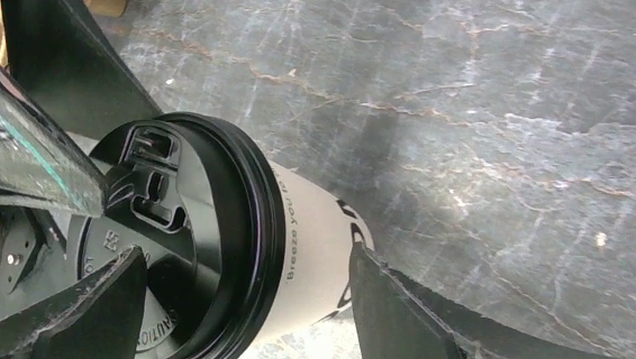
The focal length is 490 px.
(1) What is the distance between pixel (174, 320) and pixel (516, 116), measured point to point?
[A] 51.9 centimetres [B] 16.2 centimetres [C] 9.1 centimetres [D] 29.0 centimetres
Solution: [B]
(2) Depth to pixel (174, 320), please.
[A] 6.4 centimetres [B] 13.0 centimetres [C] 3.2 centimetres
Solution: [B]
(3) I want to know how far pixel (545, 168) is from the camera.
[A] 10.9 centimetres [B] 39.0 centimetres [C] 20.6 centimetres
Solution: [C]
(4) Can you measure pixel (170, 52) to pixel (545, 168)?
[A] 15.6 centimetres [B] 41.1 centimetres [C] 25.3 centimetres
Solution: [C]
